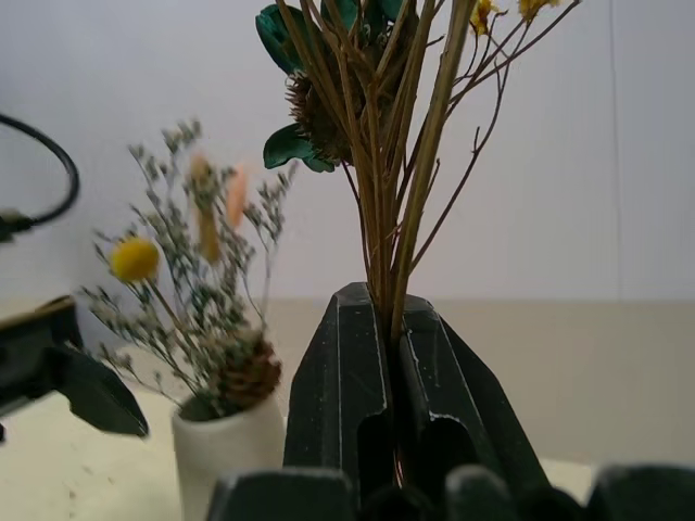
[request] How distant is point (201, 356) from point (55, 497)? I need it in cm. Round it.
[reply] 31 centimeters
[request] Please tell me the depth of point (216, 419) as seen from the camera. I need it in cm. Round it.
[reply] 25 centimeters
[request] Can you tell how far point (633, 62) is from the camera? I need it in cm. Round it.
[reply] 50 centimeters
[request] Can you see whether point (201, 356) or point (686, 240) is farther from the camera?
[reply] point (686, 240)
[request] What depth does the camera see point (318, 358) at? I need it in cm. Round it.
[reply] 7 centimeters
[request] From where the camera sits, does point (55, 497) lie nearer than point (379, 155)?
[reply] no
[request] dist point (216, 419) to point (379, 155)? I need it in cm. Round it.
[reply] 22 centimeters
